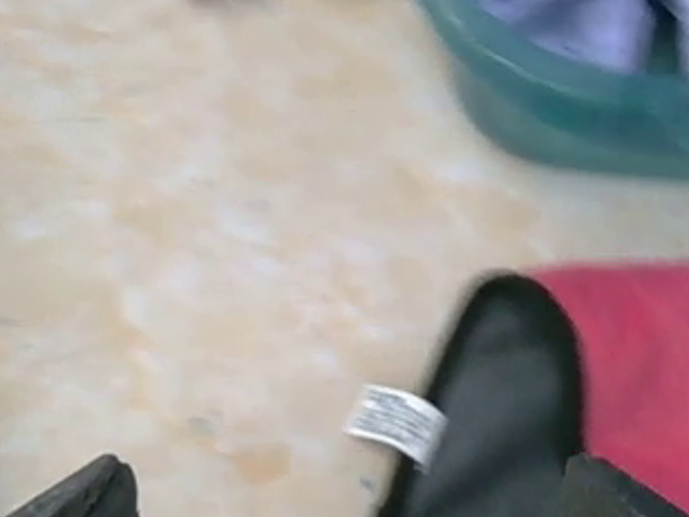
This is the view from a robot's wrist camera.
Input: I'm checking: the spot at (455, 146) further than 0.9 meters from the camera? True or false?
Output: False
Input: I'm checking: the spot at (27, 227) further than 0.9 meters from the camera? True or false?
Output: False
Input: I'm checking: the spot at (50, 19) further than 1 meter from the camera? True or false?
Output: False
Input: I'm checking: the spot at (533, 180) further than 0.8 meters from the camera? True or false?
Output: False
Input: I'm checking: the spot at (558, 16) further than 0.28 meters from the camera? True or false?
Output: True
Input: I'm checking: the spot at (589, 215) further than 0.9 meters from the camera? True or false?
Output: False
